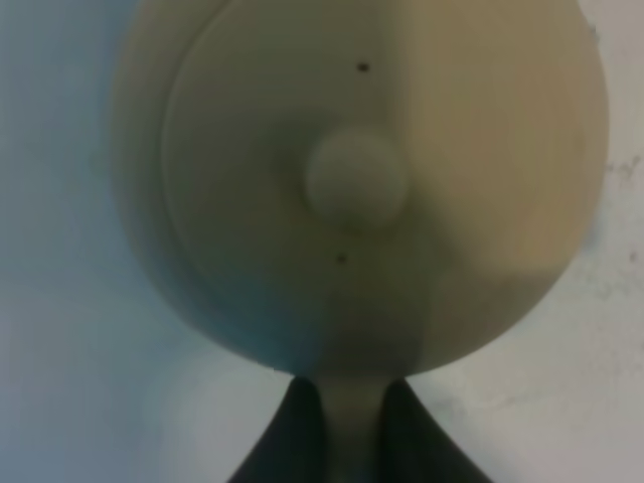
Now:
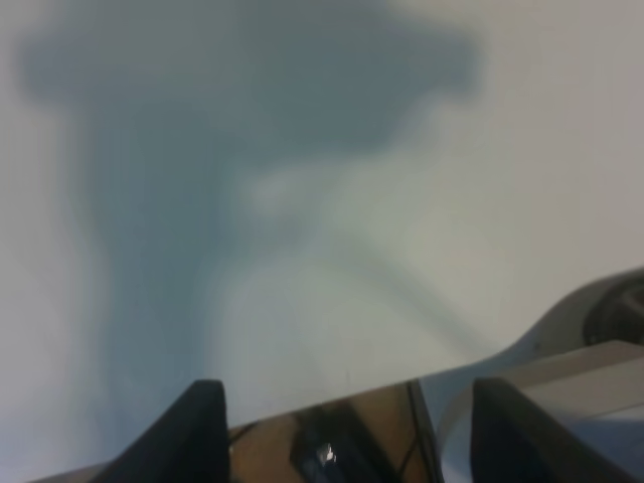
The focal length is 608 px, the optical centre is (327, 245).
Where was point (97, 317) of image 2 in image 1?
out of view
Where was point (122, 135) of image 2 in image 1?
out of view
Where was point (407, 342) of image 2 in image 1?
out of view
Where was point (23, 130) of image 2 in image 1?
out of view
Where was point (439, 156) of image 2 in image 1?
out of view
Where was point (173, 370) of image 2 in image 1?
out of view
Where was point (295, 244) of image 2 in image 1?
out of view
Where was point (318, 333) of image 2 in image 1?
out of view
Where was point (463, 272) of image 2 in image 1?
out of view
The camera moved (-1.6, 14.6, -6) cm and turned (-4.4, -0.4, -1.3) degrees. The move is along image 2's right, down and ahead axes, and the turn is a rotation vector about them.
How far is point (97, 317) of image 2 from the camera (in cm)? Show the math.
Same point in image 1: out of view, so can't triangulate
Estimated depth ≈ 28.5 cm
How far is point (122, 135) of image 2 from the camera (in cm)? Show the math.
Same point in image 1: out of view, so can't triangulate
Estimated depth ≈ 26.1 cm
